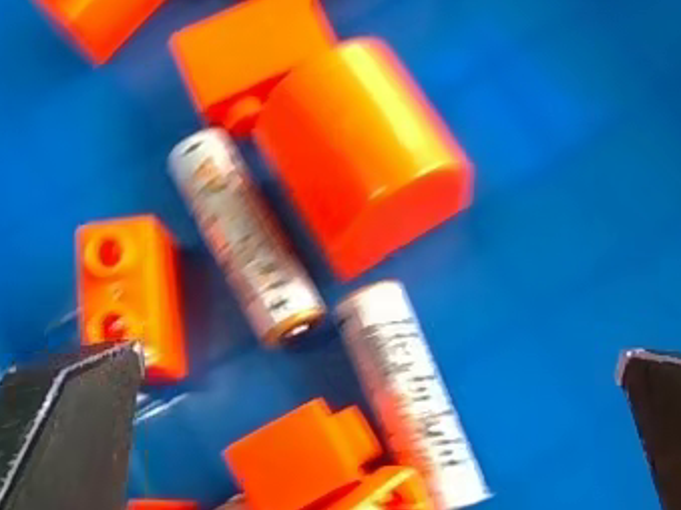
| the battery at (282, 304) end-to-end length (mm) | 47 |
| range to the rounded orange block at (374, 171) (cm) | 14.2 |
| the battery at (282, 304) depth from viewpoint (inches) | 6.2 |
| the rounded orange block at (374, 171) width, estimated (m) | 0.031 |
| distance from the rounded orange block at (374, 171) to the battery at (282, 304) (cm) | 3.3 |
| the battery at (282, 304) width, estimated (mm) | 14 |
